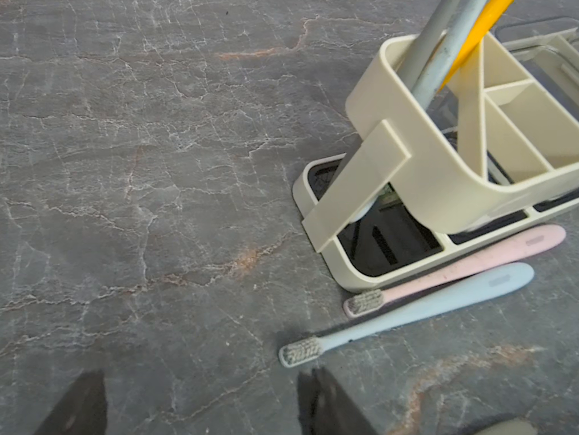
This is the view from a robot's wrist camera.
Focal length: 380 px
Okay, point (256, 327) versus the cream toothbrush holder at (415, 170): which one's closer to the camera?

cream toothbrush holder at (415, 170)

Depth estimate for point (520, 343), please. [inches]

11.1

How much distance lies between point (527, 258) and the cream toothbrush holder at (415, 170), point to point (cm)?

18.0

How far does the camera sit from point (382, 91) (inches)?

7.2

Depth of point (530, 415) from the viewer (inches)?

10.3

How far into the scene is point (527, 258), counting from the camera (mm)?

318

